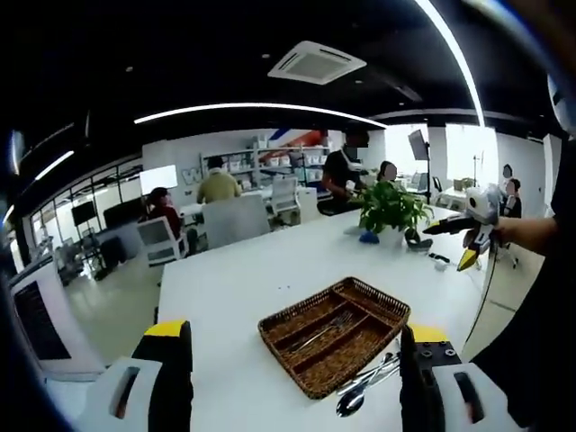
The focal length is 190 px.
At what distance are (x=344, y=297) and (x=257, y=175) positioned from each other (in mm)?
4409

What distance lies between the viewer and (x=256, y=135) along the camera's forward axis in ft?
14.302

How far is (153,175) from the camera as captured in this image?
2.185 m

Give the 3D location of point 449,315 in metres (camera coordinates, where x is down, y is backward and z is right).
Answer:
(0.253, -0.410, 0.465)

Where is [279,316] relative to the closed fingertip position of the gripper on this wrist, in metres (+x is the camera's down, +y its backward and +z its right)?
(0.180, -0.369, -0.052)

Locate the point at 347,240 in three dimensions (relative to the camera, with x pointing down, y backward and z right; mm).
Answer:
(39, -1018, 267)

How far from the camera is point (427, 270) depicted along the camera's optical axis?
65.2 cm

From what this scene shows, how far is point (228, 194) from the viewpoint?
84.16 inches

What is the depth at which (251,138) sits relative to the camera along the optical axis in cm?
436.2

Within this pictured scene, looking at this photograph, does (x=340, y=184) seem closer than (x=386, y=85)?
Yes

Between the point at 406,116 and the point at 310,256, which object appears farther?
the point at 406,116

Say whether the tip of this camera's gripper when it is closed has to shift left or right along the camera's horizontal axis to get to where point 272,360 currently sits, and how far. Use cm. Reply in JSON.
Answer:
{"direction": "left", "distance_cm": 6.3}

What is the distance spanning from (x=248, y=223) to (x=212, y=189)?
3.592 feet

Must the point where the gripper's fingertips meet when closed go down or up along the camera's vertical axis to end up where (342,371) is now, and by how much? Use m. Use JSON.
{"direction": "down", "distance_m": 0.259}

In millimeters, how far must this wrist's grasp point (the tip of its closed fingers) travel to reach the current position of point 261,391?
351

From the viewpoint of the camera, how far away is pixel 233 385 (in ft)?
1.014

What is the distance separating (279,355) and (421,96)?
15.359 ft

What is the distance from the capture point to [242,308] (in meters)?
0.581

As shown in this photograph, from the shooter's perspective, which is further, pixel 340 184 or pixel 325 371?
pixel 340 184

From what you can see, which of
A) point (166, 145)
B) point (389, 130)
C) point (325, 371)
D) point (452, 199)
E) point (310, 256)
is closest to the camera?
point (325, 371)

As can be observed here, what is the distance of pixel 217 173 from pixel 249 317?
2.000 m

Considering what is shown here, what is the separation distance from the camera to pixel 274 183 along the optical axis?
281.7cm

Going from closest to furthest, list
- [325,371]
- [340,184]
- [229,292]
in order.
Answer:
[325,371], [229,292], [340,184]

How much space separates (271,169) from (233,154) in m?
1.037

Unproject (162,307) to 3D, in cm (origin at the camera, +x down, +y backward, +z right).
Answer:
(28.8, -56.2, -53.3)

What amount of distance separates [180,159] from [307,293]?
4660mm

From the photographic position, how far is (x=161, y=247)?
5.650 ft
